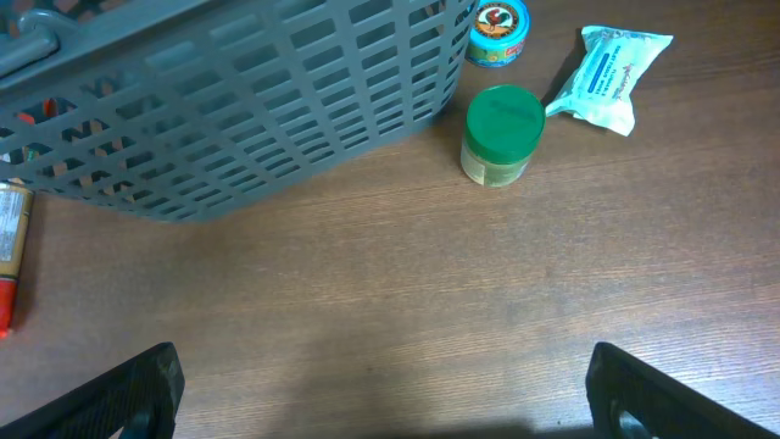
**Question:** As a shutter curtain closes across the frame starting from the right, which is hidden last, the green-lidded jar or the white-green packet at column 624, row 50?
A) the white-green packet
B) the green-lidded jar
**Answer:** B

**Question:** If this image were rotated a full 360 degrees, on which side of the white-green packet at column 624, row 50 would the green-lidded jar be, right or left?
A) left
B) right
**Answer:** A

